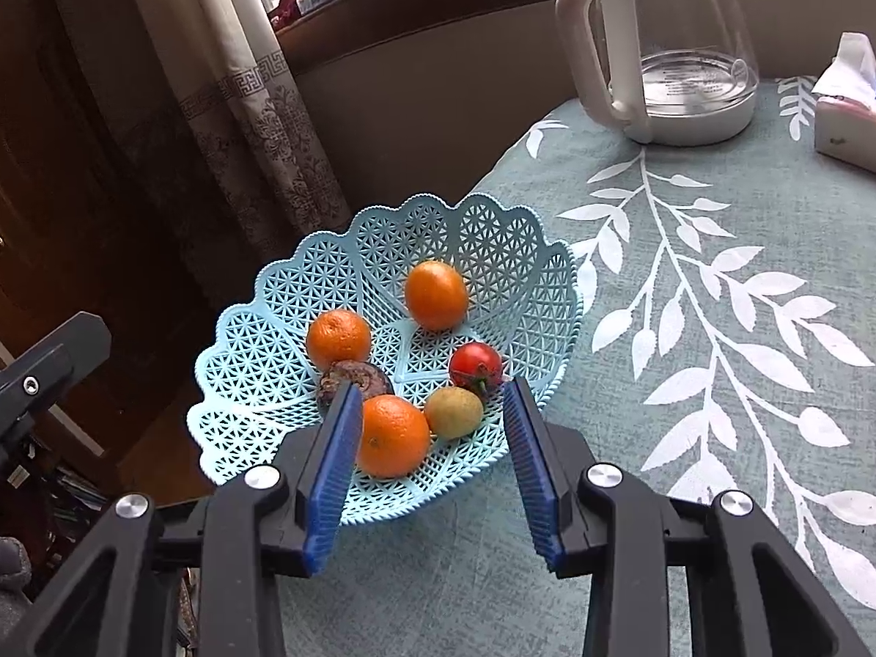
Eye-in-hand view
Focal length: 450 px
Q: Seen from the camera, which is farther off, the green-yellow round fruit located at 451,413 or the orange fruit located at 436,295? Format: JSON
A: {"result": "orange fruit"}
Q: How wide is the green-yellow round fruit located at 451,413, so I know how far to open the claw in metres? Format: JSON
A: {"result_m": 0.026}
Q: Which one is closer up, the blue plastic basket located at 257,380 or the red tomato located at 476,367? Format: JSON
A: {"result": "red tomato"}
